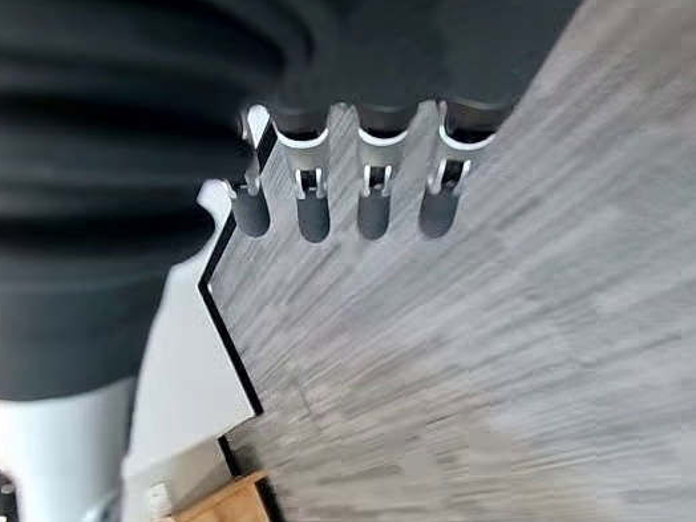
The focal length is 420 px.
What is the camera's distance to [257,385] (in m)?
1.325

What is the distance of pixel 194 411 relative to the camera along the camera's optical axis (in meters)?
1.248

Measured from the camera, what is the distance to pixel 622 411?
2.036 ft

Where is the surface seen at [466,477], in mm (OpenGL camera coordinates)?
(241, -440, -828)

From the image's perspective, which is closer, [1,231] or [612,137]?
[1,231]

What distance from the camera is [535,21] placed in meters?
0.077

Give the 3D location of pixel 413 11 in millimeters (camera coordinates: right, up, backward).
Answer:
(10, 39, -71)

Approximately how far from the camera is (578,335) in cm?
65.0

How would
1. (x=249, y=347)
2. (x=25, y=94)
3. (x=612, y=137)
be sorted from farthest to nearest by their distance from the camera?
(x=249, y=347) > (x=612, y=137) > (x=25, y=94)

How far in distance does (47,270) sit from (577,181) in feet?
2.211

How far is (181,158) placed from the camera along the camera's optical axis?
69 millimetres

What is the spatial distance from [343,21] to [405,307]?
2.683ft

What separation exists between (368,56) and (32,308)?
79 millimetres

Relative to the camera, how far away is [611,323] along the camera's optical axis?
616 millimetres

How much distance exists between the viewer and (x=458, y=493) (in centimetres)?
84.7

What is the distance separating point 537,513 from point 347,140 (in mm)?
796

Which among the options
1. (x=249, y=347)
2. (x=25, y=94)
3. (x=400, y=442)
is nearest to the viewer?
(x=25, y=94)

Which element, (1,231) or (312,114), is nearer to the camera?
(1,231)

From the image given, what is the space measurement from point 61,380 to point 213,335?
1371 millimetres

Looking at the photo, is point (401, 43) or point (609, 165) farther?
point (609, 165)

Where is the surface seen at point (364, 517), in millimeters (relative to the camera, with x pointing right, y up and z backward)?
(45, -684, -1060)

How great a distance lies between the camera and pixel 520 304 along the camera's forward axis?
0.704 meters

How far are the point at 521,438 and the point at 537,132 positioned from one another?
508mm
